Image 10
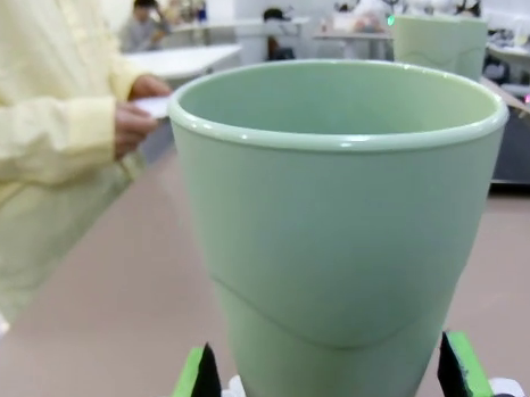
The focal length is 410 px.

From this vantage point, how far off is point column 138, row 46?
347.2cm.

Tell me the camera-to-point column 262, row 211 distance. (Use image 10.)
8.2cm.

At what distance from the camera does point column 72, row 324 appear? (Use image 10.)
25.1cm.

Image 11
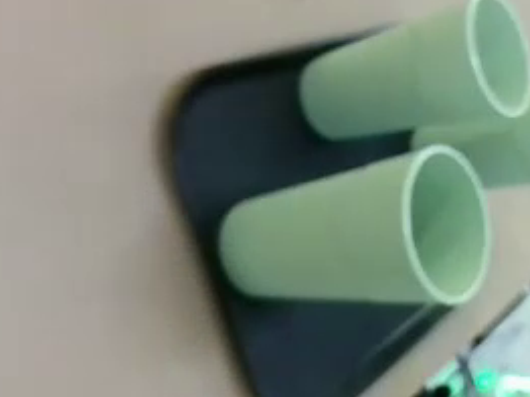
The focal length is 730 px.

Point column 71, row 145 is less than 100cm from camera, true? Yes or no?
Yes.

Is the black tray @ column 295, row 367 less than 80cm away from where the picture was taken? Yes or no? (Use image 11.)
Yes.

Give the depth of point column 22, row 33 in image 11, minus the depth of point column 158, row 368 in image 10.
18.7cm.

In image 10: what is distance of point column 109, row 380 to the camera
21.0cm.

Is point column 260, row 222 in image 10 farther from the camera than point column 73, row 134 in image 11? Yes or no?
No.

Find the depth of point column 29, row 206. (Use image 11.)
39.8cm.

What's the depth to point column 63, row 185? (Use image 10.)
51.3cm.

